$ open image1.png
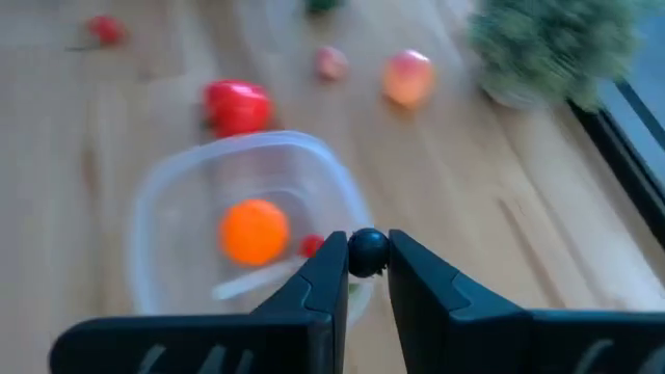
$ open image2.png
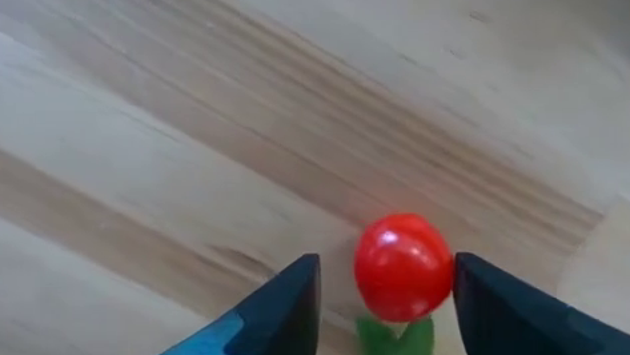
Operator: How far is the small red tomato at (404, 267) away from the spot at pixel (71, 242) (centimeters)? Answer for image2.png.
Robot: 8.9 centimeters
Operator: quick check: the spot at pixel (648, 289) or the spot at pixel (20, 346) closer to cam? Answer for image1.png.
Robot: The spot at pixel (20, 346)
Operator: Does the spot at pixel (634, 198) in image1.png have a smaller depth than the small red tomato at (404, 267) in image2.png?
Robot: Nope
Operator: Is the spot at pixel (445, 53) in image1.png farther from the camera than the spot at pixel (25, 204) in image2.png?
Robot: Yep
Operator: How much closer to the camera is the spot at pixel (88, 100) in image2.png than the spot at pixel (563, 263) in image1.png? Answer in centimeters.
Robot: 20.8 centimeters
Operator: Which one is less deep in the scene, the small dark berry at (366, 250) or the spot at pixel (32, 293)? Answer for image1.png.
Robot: The small dark berry at (366, 250)
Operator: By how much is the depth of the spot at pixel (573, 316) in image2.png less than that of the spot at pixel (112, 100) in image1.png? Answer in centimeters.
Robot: 26.8 centimeters
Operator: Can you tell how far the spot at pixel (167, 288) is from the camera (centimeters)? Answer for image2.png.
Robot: 12.1 centimeters
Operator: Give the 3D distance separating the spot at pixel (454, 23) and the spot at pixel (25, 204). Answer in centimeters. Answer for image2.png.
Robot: 11.9 centimeters
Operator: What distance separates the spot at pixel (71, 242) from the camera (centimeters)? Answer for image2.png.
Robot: 12.0 centimeters
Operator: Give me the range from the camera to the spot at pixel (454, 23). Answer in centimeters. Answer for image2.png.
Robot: 10.4 centimeters
